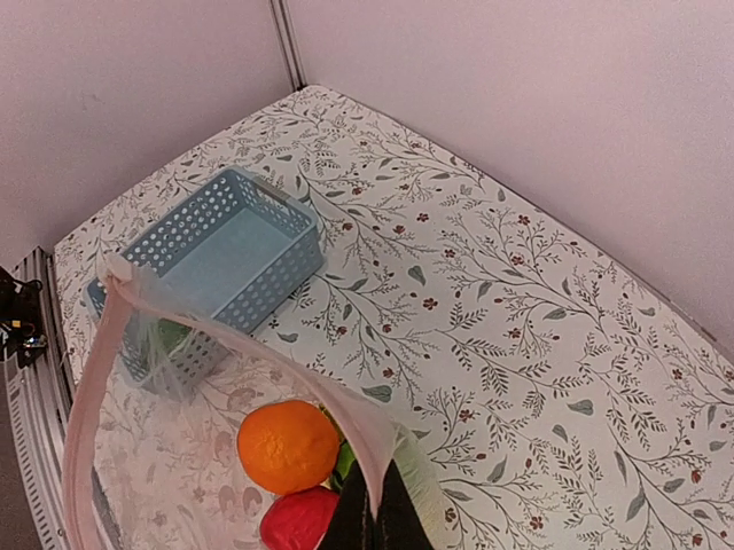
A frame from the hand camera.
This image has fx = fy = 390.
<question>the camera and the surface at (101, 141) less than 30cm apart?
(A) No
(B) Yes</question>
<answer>A</answer>
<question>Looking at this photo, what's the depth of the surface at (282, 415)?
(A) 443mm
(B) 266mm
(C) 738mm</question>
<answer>B</answer>
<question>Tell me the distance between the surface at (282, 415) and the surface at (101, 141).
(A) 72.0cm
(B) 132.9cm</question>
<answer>A</answer>
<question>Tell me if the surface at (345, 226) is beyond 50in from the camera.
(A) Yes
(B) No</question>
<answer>B</answer>
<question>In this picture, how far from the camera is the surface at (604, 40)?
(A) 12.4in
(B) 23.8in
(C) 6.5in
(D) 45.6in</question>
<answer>A</answer>
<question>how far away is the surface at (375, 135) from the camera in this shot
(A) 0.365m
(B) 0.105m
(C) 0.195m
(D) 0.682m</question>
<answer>D</answer>
